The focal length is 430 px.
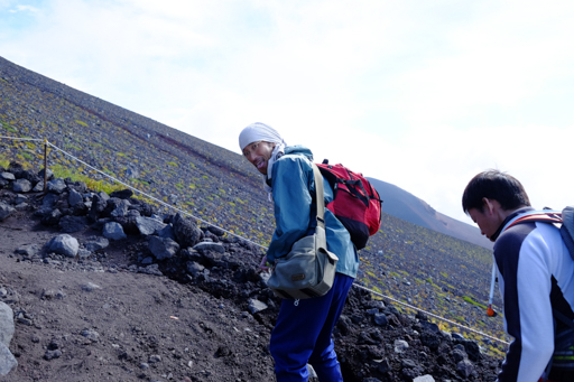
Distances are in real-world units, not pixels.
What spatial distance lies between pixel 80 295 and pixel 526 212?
432 cm

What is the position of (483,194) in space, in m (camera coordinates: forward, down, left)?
(2.10, 0.02, -0.97)

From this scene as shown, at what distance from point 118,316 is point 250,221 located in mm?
9840

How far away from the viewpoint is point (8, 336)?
3.52 meters

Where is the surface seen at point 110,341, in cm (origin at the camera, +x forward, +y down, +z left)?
(395, 138, 161)

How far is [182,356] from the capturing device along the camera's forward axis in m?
4.07

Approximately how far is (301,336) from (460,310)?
1052 centimetres

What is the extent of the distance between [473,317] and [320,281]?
10603mm

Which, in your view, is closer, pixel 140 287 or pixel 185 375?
pixel 185 375

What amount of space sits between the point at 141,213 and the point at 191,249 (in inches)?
61.2

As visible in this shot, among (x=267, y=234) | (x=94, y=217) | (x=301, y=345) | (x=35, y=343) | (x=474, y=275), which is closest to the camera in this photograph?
(x=301, y=345)

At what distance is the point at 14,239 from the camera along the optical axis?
609 centimetres

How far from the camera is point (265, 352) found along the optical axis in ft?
14.8

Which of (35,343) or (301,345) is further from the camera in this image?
(35,343)

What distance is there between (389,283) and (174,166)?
11874mm

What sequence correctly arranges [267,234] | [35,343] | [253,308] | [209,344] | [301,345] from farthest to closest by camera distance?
[267,234], [253,308], [209,344], [35,343], [301,345]

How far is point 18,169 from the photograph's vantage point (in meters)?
8.14

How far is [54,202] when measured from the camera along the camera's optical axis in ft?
24.1

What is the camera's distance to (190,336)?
445cm

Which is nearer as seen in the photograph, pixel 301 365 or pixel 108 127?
pixel 301 365

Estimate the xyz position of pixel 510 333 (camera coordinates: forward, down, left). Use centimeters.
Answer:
(179, 60, -94)

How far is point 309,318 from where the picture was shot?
8.85ft

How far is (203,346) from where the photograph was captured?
14.3ft
